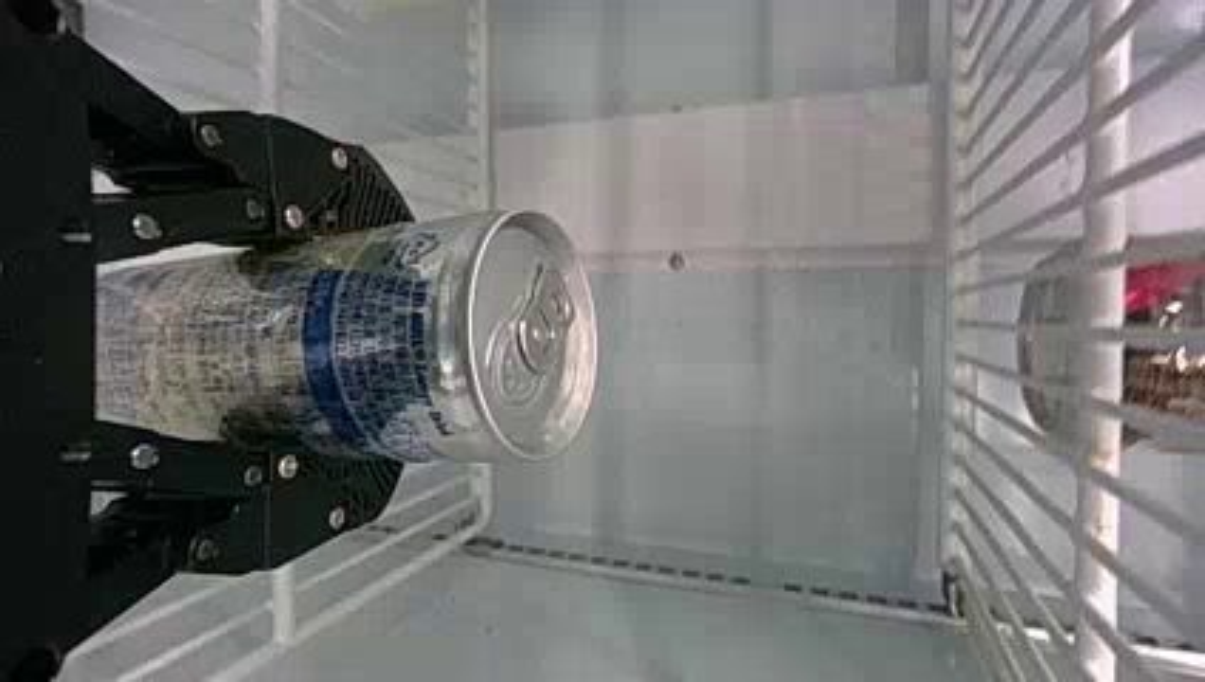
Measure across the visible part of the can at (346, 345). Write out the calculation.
Real span ≈ 4.6 cm
Edges: (346, 237), (346, 456)
Span in pixels = 456 − 237 = 219 px
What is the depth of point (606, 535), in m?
0.410
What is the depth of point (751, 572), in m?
0.357
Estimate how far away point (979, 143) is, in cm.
29.8
